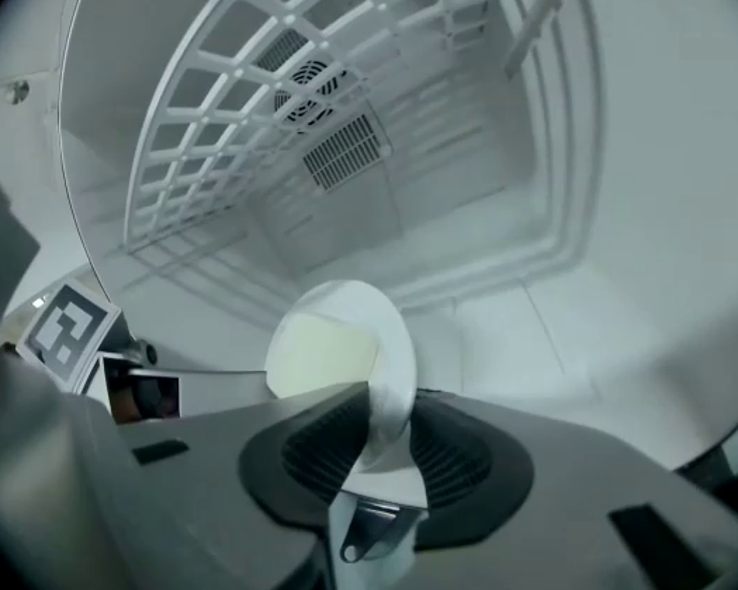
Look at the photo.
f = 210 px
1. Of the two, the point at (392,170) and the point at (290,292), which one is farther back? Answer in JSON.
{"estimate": "point at (290,292)"}
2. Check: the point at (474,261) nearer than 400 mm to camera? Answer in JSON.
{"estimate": true}
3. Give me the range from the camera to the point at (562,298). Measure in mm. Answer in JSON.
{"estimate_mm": 117}
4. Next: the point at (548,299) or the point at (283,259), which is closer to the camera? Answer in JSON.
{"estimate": "point at (548,299)"}
